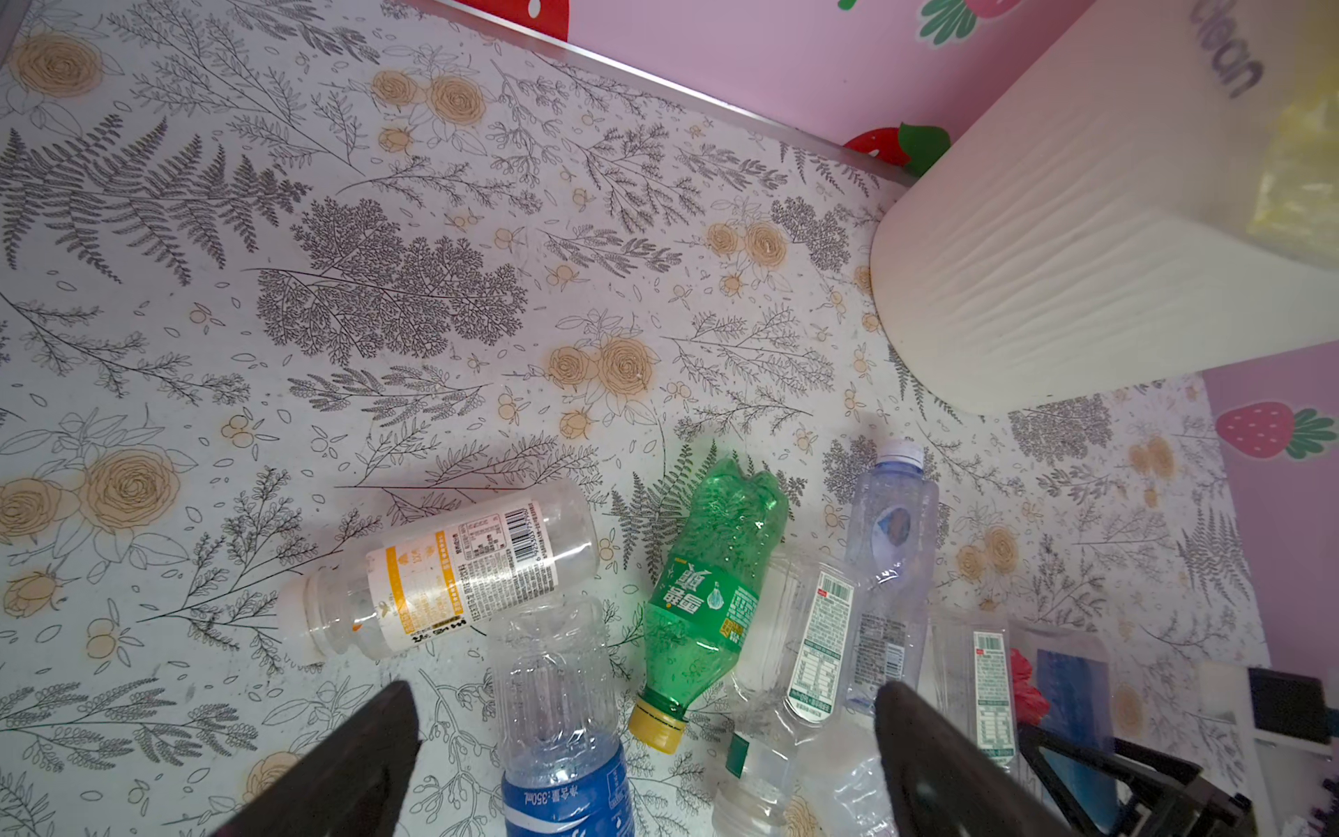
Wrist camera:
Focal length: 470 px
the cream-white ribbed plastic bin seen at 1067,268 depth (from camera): 0.29 m
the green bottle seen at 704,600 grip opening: 0.06 m
